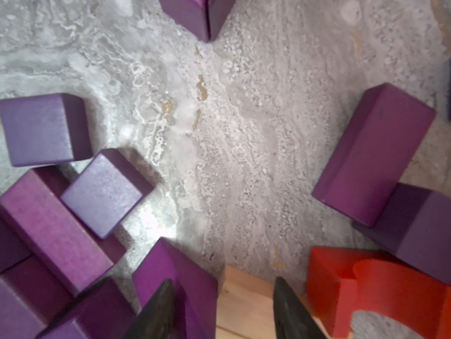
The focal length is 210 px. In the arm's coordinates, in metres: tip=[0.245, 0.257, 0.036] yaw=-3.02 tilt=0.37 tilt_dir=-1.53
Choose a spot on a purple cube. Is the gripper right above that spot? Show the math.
Purple cube: at (44, 121)
Where the gripper would land: (220, 265)
Gap right in the picture: about -0.082 m
Gap up in the picture: about 0.071 m
Picture right, in the arm's axes = (cos(yaw), sin(yaw)) = (cos(-3.02), sin(-3.02)) = (-0.993, -0.121)
Picture up, in the arm's axes = (-sin(yaw), cos(yaw)) = (0.121, -0.993)
Move = gap right * picture right + gap up * picture up = -0.082 * (-0.993, -0.121) + 0.071 * (0.121, -0.993) = (0.090, -0.061) m
Target = tip + move = (0.245, 0.257) + (0.090, -0.061) = (0.335, 0.196) m
Distance to move = sqrt(0.090^2 + (-0.061)^2) = 0.109 m
Lined up (within 0.02 m)? 0.109 >= 0.02, so no
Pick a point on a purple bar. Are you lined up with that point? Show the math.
Purple bar: at (107, 189)
Where the gripper would land: (220, 265)
Gap right in the picture: about -0.054 m
Gap up in the picture: about 0.042 m
Picture right, in the arm's axes = (cos(yaw), sin(yaw)) = (cos(-3.02), sin(-3.02)) = (-0.993, -0.121)
Picture up, in the arm's axes = (-sin(yaw), cos(yaw)) = (0.121, -0.993)
Move = gap right * picture right + gap up * picture up = -0.054 * (-0.993, -0.121) + 0.042 * (0.121, -0.993) = (0.059, -0.035) m
Target = tip + move = (0.245, 0.257) + (0.059, -0.035) = (0.304, 0.222) m
Distance to move = sqrt(0.059^2 + (-0.035)^2) = 0.069 m
Lined up (within 0.02 m)? 0.069 >= 0.02, so no
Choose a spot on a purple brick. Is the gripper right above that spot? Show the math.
Purple brick: at (385, 130)
Where the gripper would land: (220, 265)
Gap right in the picture: about 0.076 m
Gap up in the picture: about 0.068 m
Picture right, in the arm's axes = (cos(yaw), sin(yaw)) = (cos(-3.02), sin(-3.02)) = (-0.993, -0.121)
Picture up, in the arm's axes = (-sin(yaw), cos(yaw)) = (0.121, -0.993)
Move = gap right * picture right + gap up * picture up = 0.076 * (-0.993, -0.121) + 0.068 * (0.121, -0.993) = (-0.067, -0.077) m
Target = tip + move = (0.245, 0.257) + (-0.067, -0.077) = (0.178, 0.180) m
Distance to move = sqrt((-0.067)^2 + (-0.077)^2) = 0.102 m
Lined up (within 0.02 m)? 0.102 >= 0.02, so no
